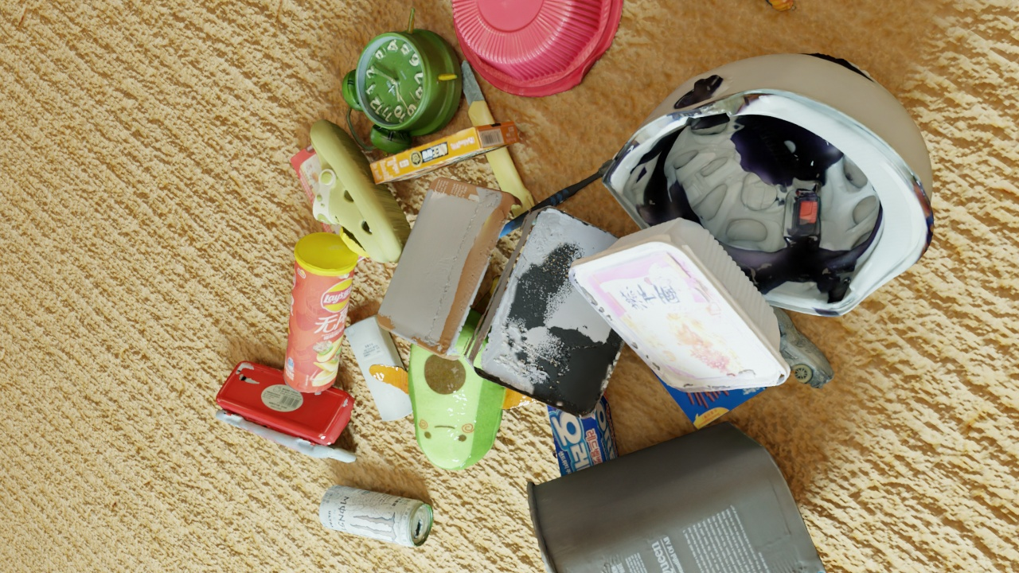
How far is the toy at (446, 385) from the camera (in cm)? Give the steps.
Opposite edges: (412, 345), (480, 460)
True size across the line of sight ≈ 15.4 cm
Size in the image = √((480 − 412)² + (460 − 345)²) = 134 px
Focal length ≈ 730 px
Depth = focal length × true size / size in the image = 730 × 15.4 / 134 = 83.9 cm
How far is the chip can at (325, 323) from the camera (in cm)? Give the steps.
Opposite edges: (328, 232), (314, 393)
True size across the line of sight ≈ 19.7 cm
Size in the image = √((328 − 314)² + (393 − 232)²) = 162 px
Depth = focal length × true size / size in the image = 730 × 19.7 / 162 = 88.8 cm
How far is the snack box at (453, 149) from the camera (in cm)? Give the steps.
Opposite edges: (372, 177), (516, 127)
True size across the line of sight ≈ 16.4 cm
Size in the image = √((516 − 372)² + (177 − 127)²) = 152 px
Depth = focal length × true size / size in the image = 730 × 16.4 / 152 = 78.8 cm
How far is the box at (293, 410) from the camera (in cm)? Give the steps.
Opposite edges: (216, 412), (356, 457)
True size across the line of sight ≈ 20.1 cm
Size in the image = √((356 − 216)² + (457 − 412)²) = 147 px
Depth = focal length × true size / size in the image = 730 × 20.1 / 147 = 99.8 cm
